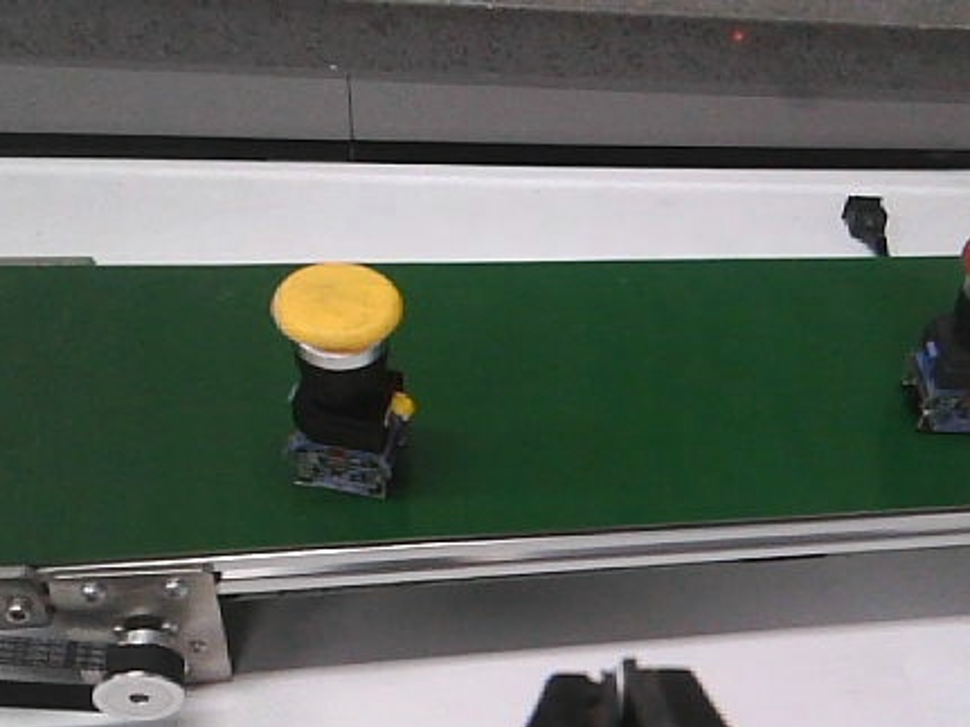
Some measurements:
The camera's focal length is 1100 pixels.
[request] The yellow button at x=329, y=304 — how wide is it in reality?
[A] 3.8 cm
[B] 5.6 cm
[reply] [A] 3.8 cm
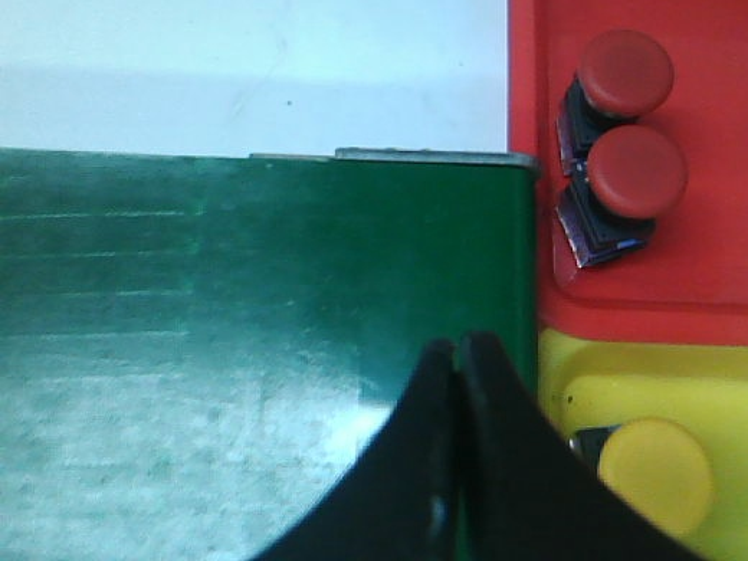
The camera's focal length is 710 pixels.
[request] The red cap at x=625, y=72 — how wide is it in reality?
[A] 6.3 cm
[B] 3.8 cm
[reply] [B] 3.8 cm
